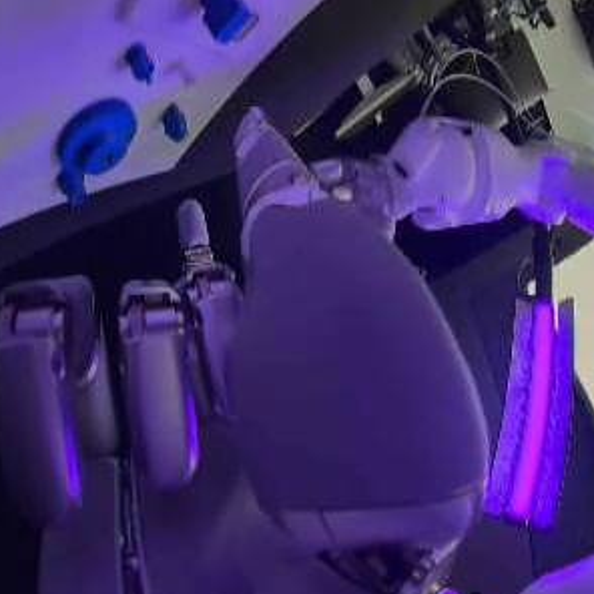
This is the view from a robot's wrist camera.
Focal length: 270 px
**Question:** how far away is the disc near (95, 141) from the camera in this shot
Round it. Spell it out.
**Answer:** Thirteen centimetres

**Question:** How far does the camera sit from the spot at pixel (239, 53)? Round it. Spell it out.
**Answer:** Nineteen centimetres

**Question:** Who's farther from the camera here, the spot at pixel (374, 111) or the spot at pixel (91, 13)?
**Answer:** The spot at pixel (374, 111)

**Question:** From this vantage point, how far off is the spot at pixel (356, 113)? Round it. Spell it out.
**Answer:** One hundred forty-six centimetres

**Question:** Please determine how far apart the disc near (95, 141) and the spot at pixel (129, 197) are. Round it. Spell it out.
**Answer:** Twenty centimetres

**Question:** Depth estimate for the spot at pixel (267, 33), please. Round it. Spell it out.
**Answer:** Eighteen centimetres

**Question:** Would you say the spot at pixel (235, 49) or the spot at pixel (129, 197) is farther from the camera?
**Answer:** The spot at pixel (129, 197)

**Question:** Kindly provide the distance between the spot at pixel (267, 33) and the spot at pixel (356, 113). Round it. Spell it out.
**Answer:** One hundred fifty-one centimetres

